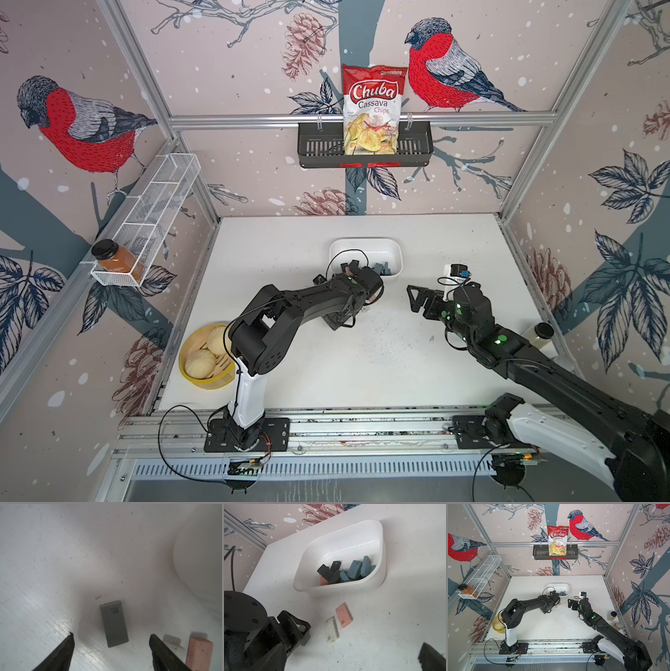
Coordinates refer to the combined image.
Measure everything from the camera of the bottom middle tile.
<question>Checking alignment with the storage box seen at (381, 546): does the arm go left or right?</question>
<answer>With respect to the fingers, the storage box seen at (381, 546) is located on the right.</answer>
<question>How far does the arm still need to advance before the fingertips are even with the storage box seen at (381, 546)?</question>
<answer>Measured along the approach axis, the fingertips are short of the storage box seen at (381, 546) by 202 millimeters.</answer>
